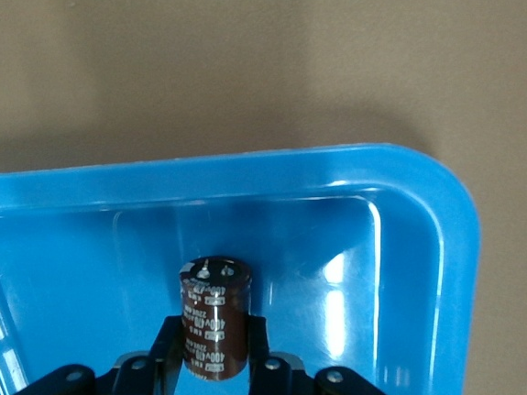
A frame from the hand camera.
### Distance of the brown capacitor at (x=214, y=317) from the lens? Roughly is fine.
around 14 centimeters

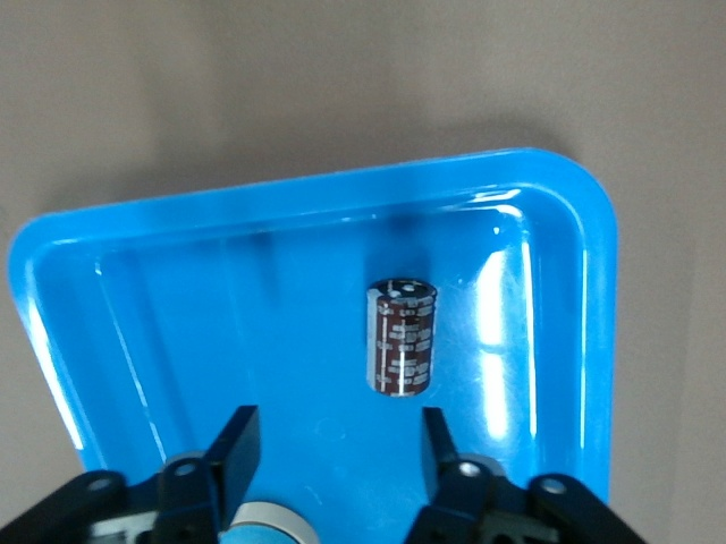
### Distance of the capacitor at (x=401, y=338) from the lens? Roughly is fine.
around 18 centimeters

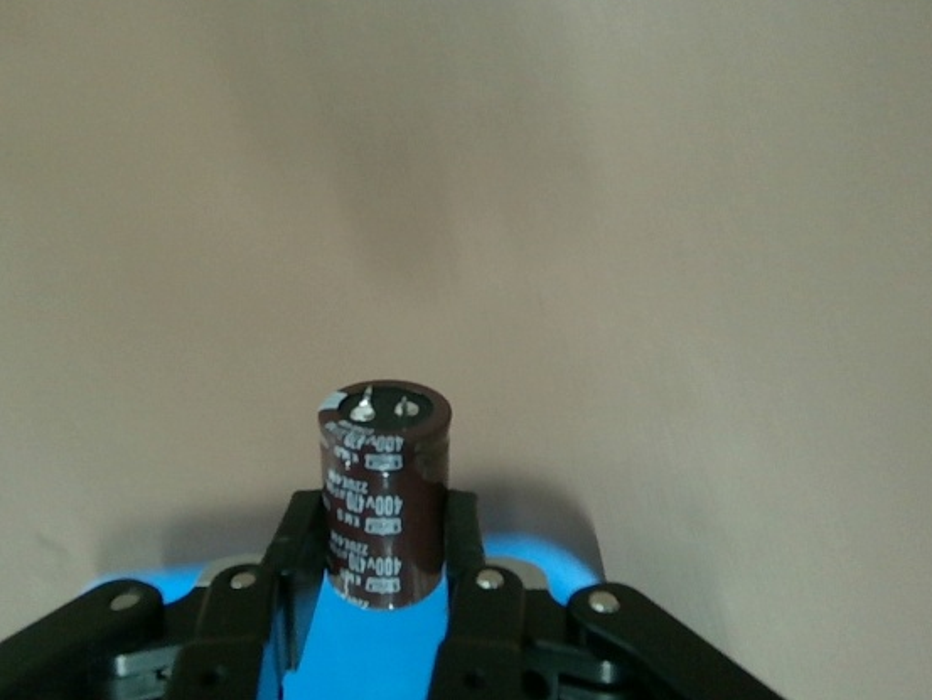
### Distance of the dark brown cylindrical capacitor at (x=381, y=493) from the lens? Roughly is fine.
around 14 centimeters

